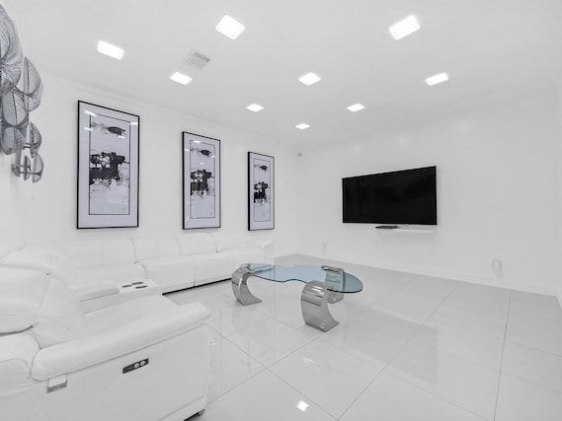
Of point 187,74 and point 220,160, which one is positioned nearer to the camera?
point 187,74

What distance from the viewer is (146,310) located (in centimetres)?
190

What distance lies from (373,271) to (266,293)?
8.02ft

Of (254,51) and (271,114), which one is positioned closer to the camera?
(254,51)

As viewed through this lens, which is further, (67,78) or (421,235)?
(421,235)

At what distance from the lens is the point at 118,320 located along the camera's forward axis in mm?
1722

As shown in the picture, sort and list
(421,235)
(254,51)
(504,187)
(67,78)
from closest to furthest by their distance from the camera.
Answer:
(254,51)
(67,78)
(504,187)
(421,235)

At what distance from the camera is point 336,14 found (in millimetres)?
2284

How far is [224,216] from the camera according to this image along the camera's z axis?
204 inches

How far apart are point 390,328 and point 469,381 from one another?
0.79 m

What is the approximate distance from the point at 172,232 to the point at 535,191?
5.89 metres

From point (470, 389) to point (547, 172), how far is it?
3.70 metres

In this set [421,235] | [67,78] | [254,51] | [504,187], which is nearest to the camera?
[254,51]

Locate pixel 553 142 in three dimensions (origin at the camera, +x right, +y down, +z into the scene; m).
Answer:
(3.91, -0.98, 3.53)

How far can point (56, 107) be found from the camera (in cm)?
330

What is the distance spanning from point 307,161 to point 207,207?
3262 millimetres

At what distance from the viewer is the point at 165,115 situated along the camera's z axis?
4.33 m

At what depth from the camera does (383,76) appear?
3.36 metres

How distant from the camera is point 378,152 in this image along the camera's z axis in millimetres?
5370

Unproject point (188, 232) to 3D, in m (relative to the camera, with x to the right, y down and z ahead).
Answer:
(-1.80, 0.42, 4.60)

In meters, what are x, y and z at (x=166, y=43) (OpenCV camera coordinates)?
(-1.28, -1.86, 2.65)

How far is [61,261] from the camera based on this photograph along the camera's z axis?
7.70 ft

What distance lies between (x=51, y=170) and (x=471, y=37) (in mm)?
5396
